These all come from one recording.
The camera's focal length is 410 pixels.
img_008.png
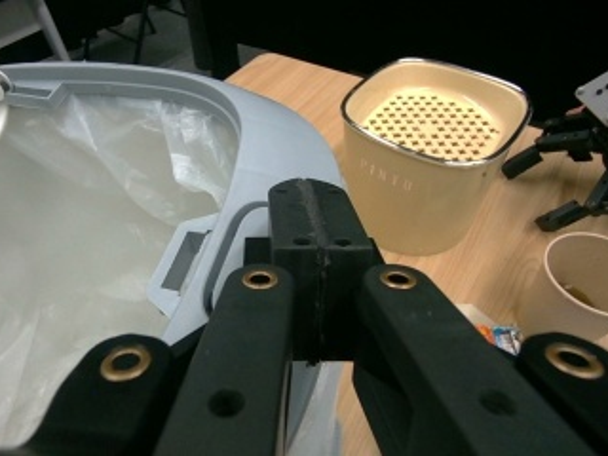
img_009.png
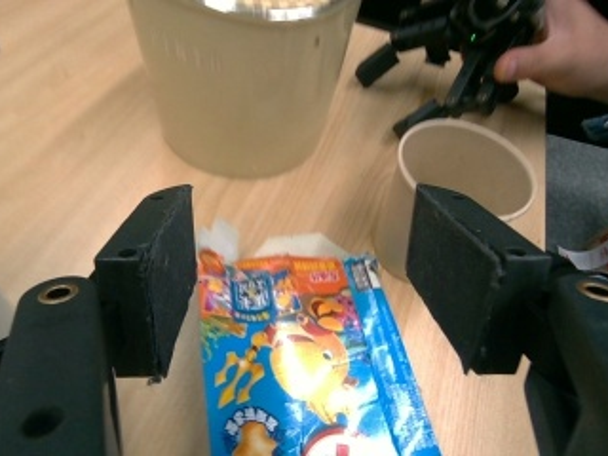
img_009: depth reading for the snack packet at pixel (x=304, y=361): 8.3 inches
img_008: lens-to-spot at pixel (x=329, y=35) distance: 50.9 inches
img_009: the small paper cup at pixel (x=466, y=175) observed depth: 10.4 inches
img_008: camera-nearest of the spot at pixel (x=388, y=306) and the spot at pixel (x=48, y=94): The spot at pixel (x=388, y=306)
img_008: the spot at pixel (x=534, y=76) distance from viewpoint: 40.9 inches
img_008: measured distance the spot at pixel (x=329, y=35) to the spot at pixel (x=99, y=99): 49.1 inches
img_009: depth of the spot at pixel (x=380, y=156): 13.6 inches
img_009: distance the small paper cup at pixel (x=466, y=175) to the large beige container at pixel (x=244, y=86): 5.8 inches
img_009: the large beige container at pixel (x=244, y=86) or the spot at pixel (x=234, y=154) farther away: The spot at pixel (x=234, y=154)
